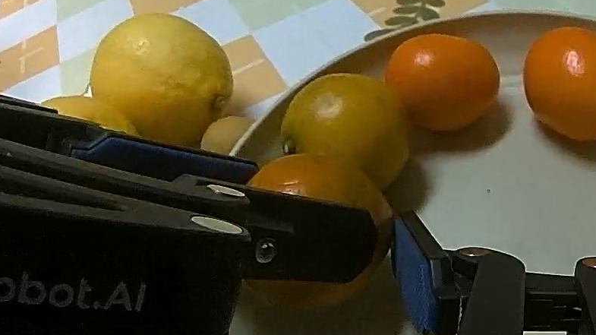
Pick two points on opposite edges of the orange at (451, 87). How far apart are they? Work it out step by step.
Actual span ≈ 3.7 cm
Endpoints: (417, 35), (473, 121)
Apparent span = √((473 - 417)² + (121 - 35)²) = 103 px
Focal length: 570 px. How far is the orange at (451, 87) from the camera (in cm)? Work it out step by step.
Depth = focal length · actual span / apparent span = 570 · 3.7 / 103 = 20.5 cm
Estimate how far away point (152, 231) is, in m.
0.064
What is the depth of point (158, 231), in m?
0.065
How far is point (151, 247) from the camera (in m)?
0.064
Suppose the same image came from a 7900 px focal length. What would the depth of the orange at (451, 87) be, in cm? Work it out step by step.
Depth = focal length · actual span / apparent span = 7900 · 3.7 / 103 = 283.8 cm
